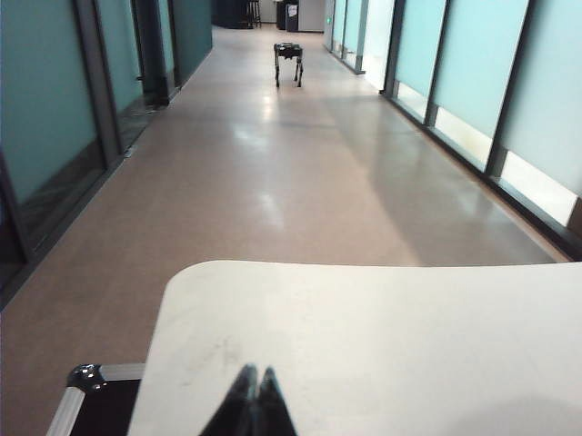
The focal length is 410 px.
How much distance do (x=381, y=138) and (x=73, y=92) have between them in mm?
2378

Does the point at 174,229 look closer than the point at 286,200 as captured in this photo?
Yes

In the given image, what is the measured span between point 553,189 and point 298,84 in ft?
12.76

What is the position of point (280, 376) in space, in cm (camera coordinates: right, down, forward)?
(-1.3, 11.4, 29.9)

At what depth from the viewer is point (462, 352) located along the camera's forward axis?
32.7cm

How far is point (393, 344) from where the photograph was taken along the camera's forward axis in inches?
13.05

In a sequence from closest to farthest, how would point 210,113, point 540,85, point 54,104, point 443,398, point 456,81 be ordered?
point 443,398, point 54,104, point 540,85, point 456,81, point 210,113

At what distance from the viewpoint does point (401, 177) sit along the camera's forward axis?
281.6cm

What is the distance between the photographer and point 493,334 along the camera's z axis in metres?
0.35

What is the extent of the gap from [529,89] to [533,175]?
48.4 cm

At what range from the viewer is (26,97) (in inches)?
69.71

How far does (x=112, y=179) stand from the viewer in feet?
8.59

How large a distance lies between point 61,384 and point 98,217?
1.11m

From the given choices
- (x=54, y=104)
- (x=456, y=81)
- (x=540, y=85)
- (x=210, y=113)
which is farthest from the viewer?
(x=210, y=113)

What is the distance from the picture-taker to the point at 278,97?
192.77 inches

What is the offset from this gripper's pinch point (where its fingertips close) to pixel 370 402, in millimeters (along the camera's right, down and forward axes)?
(58, 87, 187)

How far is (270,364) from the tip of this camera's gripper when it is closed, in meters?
0.23

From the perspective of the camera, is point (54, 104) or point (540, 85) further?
point (540, 85)

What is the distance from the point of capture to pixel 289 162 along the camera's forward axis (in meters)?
3.01

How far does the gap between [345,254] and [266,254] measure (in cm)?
36.5

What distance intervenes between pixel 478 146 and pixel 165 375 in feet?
10.05

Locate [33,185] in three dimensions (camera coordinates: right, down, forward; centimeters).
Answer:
(-117.7, -14.9, 183.9)

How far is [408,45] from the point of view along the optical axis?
168.99 inches

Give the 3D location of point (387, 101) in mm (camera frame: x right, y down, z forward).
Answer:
(1062, -1408, 4929)

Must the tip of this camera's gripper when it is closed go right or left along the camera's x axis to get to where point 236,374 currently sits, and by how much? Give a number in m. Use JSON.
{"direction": "left", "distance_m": 0.035}

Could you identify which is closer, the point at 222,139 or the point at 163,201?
the point at 163,201

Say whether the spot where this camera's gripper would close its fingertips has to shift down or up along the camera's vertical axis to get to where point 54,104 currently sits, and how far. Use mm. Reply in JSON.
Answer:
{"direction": "up", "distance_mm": 594}
